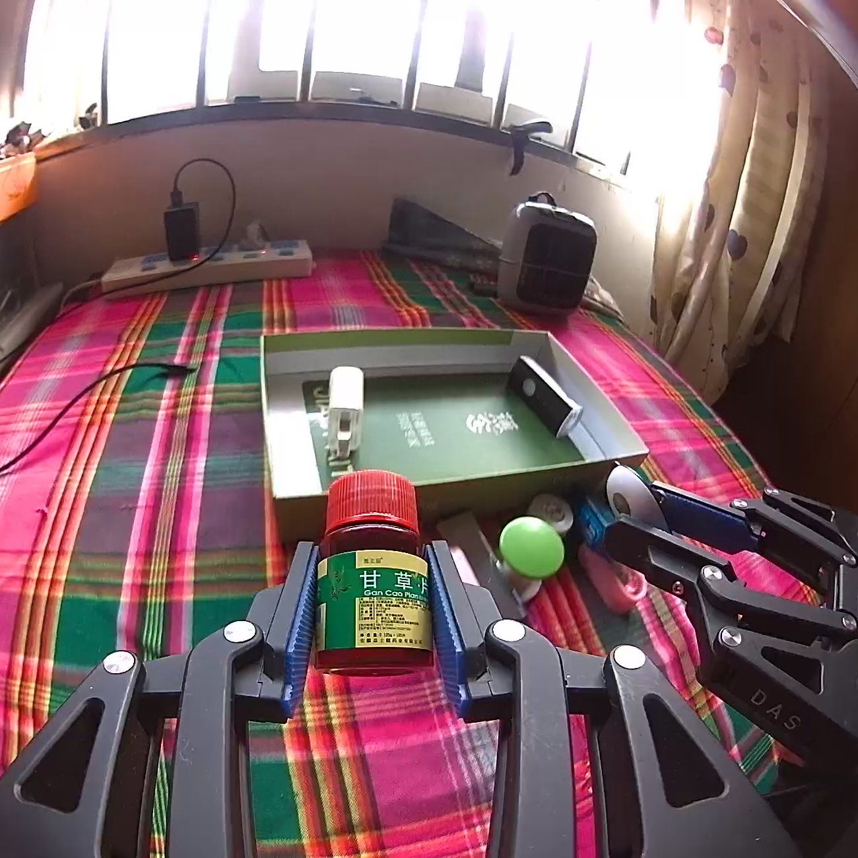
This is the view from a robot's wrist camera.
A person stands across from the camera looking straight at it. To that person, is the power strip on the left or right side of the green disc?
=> Right.
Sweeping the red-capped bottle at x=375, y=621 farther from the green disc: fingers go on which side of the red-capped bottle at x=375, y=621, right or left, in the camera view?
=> Right.
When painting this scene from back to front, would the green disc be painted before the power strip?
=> No.
